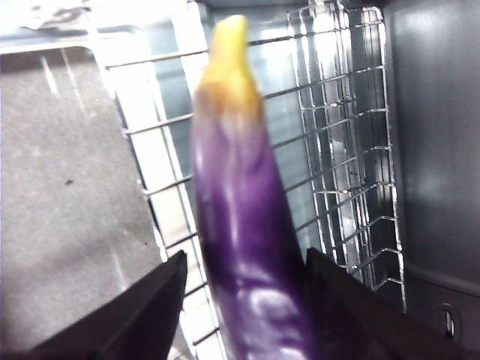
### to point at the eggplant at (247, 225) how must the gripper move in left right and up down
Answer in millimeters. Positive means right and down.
0, -17

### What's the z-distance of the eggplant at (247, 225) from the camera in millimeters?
113

